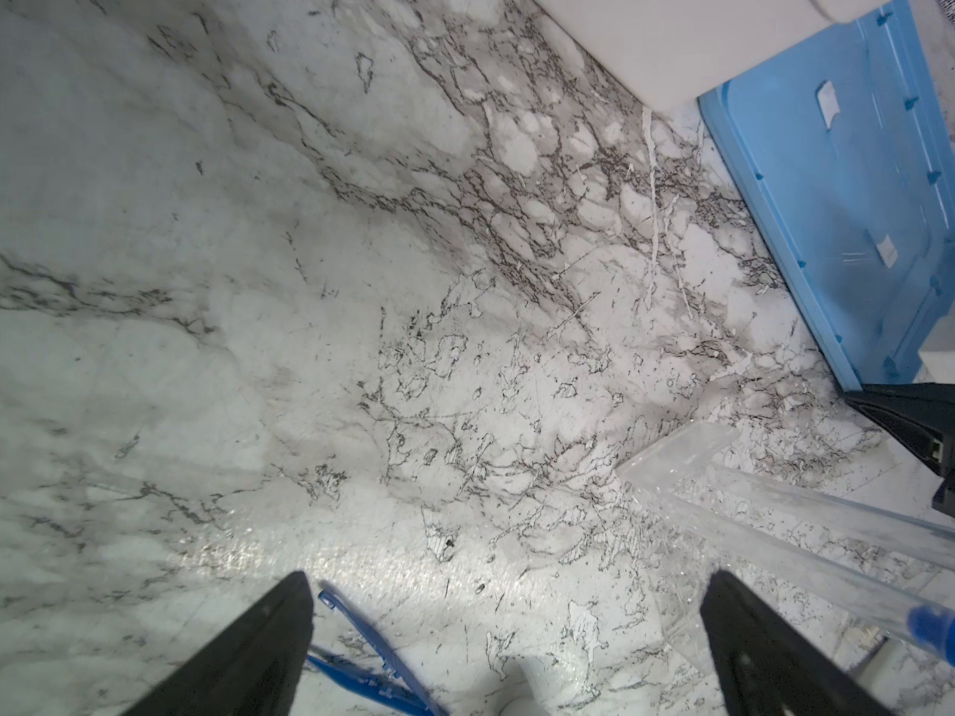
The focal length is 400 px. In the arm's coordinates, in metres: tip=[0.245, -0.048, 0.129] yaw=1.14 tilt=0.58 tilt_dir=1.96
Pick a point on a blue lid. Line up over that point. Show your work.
Blue lid: pixel (849, 185)
Going straight down, the gripper lands at: (402, 460)
Gap right in the image ≈ 0.372 m
Gap up in the image ≈ 0.181 m
Image right, in the arm's axes = (cos(yaw), sin(yaw)) = (cos(1.14), sin(1.14)) = (0.418, 0.909)
Image up, in the arm's axes = (-sin(yaw), cos(yaw)) = (-0.909, 0.418)
Move = gap right * image right + gap up * image up = 0.372 * (0.418, 0.909) + 0.181 * (-0.909, 0.418) = (-0.009, 0.414) m
New position = tip + move = (0.245, -0.048) + (-0.009, 0.414) = (0.236, 0.366) m
Length of the move = sqrt((-0.009)^2 + 0.414^2) = 0.414 m
Lined up before the move (within 0.02 m)? 0.414 >= 0.02, so no
